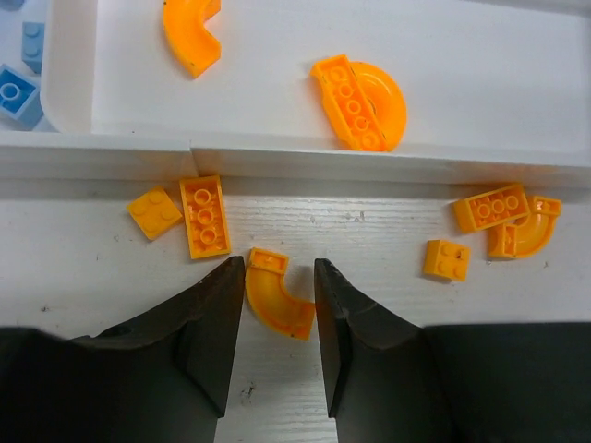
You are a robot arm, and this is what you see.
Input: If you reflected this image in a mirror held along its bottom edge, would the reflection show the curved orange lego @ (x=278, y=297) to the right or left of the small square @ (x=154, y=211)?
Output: Right.
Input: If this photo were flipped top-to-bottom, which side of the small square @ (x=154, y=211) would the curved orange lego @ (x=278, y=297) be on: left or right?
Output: Right.
